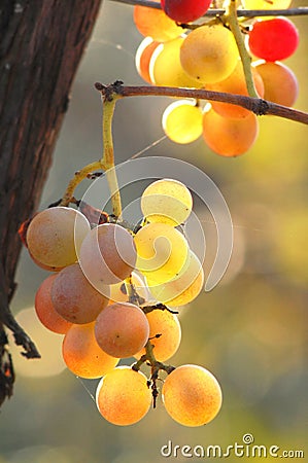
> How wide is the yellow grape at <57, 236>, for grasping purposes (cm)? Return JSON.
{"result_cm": 1.9}
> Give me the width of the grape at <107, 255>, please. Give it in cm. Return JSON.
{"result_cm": 1.9}
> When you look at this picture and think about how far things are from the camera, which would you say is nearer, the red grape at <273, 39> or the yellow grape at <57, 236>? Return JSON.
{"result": "yellow grape"}
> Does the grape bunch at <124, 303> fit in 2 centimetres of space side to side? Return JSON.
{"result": false}
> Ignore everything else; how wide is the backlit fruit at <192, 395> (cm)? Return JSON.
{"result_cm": 1.7}
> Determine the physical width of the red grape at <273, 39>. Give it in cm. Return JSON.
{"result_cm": 1.7}
